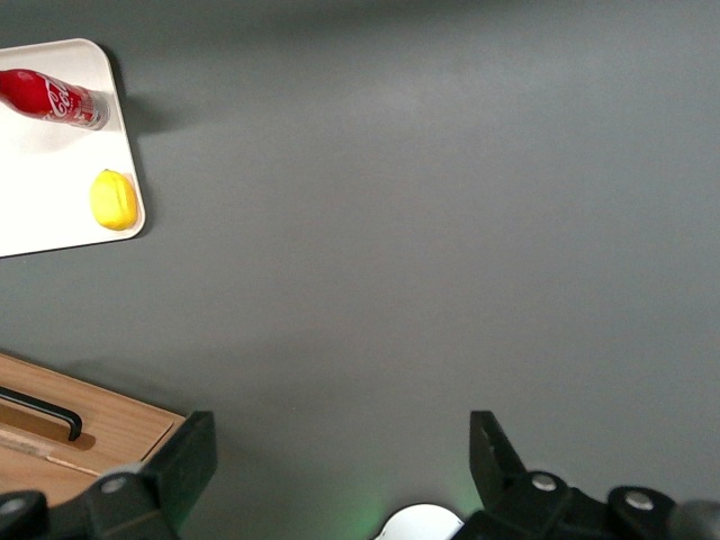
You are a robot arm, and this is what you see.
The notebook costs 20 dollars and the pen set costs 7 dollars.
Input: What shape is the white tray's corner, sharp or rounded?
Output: Rounded
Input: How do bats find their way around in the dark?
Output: Many bats make high-pitched sounds and listen for the echoes.
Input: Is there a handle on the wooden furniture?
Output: Yes, there is
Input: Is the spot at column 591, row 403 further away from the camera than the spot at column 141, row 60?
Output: yes
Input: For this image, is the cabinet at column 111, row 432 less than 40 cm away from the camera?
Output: no
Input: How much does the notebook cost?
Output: 20 dollars
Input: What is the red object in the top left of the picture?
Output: A Coca-Cola bottle
